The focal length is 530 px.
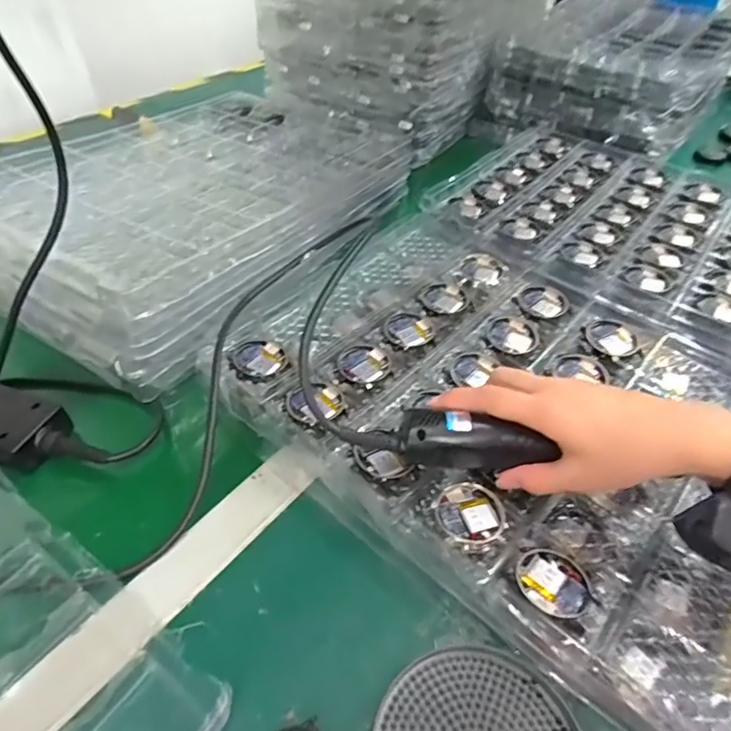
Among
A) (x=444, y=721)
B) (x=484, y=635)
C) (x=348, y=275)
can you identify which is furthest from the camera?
(x=348, y=275)

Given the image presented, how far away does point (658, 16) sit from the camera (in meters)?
0.95

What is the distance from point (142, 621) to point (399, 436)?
7.85 inches

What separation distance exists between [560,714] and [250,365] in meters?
0.31

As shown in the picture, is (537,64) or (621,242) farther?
(537,64)

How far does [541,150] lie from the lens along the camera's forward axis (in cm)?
72.4

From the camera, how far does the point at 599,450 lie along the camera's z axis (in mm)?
318

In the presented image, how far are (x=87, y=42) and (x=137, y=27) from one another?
5.20 inches

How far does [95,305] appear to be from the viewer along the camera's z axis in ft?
1.30

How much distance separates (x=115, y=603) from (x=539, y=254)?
489mm

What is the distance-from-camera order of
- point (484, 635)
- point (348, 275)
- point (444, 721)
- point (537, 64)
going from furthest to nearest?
point (537, 64), point (348, 275), point (484, 635), point (444, 721)

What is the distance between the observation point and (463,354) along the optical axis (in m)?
0.46

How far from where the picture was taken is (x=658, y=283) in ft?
1.72

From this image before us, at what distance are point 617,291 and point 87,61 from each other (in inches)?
58.37

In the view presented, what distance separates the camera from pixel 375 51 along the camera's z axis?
2.402 ft

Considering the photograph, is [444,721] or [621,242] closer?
[444,721]

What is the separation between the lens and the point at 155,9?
4.403 feet

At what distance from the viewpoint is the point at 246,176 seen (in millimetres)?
573

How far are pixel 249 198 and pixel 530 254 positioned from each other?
0.30m

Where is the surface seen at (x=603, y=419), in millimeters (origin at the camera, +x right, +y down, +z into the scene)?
(143, 32, 317)

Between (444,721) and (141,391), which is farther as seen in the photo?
(141,391)

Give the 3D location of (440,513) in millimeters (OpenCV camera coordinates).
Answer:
(50, 99, 351)

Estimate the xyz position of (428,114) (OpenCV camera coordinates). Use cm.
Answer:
(8.8, -35.5, 74.4)
